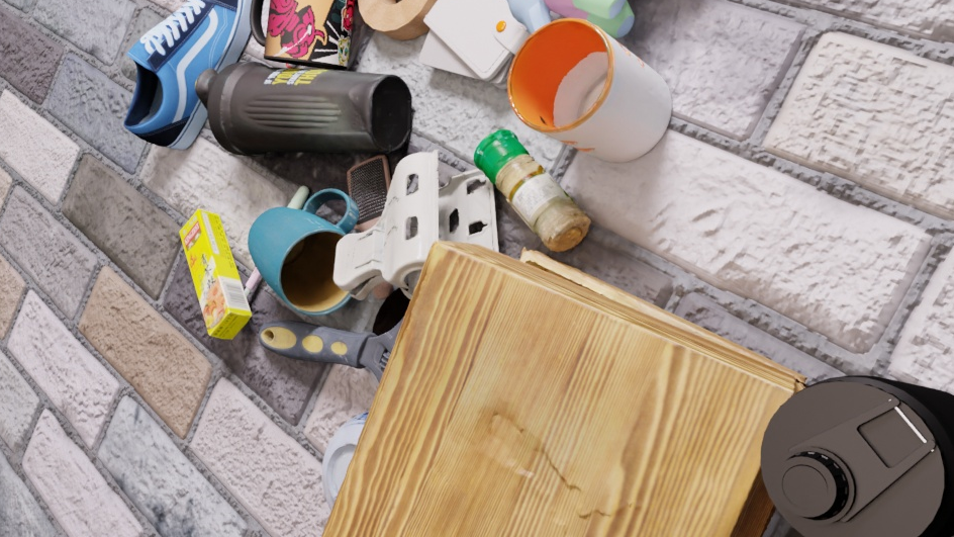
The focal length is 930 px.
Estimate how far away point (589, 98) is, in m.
0.639
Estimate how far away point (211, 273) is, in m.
0.948
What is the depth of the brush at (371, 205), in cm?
85.6
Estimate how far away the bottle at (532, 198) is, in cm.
73.7
